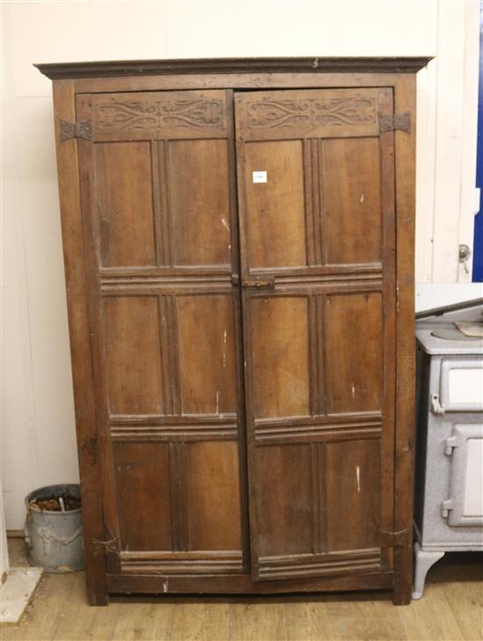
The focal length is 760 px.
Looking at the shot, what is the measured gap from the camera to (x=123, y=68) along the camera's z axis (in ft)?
8.07

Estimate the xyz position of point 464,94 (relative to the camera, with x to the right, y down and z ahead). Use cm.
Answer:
(90, -91, 303)

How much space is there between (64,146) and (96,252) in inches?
14.4

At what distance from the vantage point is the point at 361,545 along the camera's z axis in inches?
109

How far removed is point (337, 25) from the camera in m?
2.99

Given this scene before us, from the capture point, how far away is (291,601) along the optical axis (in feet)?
9.36

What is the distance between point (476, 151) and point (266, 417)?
1.41 metres

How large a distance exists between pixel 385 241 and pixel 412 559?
48.0 inches

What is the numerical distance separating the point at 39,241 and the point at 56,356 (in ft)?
1.63

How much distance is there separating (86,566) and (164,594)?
332 millimetres

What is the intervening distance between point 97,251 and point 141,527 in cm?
102

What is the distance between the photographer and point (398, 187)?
253cm

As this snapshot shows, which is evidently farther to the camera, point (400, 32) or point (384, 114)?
point (400, 32)

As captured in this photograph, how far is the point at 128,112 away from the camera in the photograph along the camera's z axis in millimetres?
2496

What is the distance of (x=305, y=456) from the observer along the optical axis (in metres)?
2.70

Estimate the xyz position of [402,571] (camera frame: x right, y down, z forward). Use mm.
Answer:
(593, 922, 2783)

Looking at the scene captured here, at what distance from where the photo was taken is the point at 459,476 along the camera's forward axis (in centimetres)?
276

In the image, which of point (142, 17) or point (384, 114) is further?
point (142, 17)

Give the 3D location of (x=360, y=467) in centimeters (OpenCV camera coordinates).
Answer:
(43, 53, 272)

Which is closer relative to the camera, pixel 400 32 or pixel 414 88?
pixel 414 88

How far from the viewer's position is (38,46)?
10.0ft
